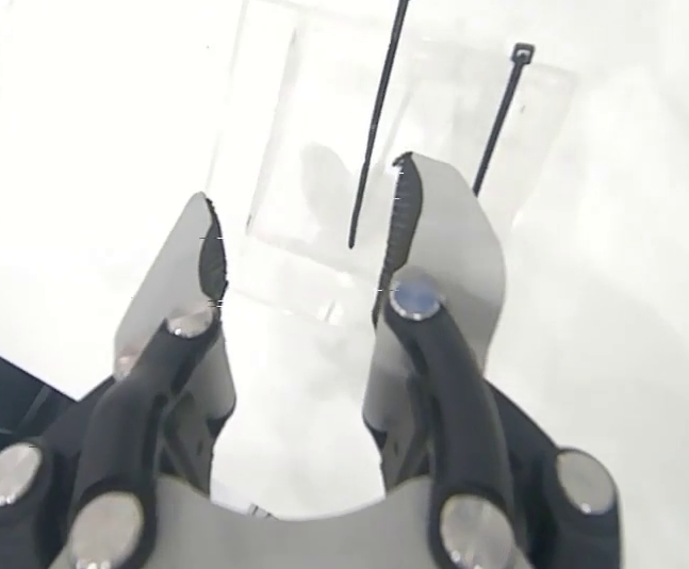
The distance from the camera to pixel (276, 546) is 74 mm.
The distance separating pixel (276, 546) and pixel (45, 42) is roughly 213 mm.
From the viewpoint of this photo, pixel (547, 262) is 174 mm away.
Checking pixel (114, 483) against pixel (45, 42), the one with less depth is pixel (114, 483).
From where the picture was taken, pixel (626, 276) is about 170 mm away.
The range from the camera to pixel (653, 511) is 199 mm.
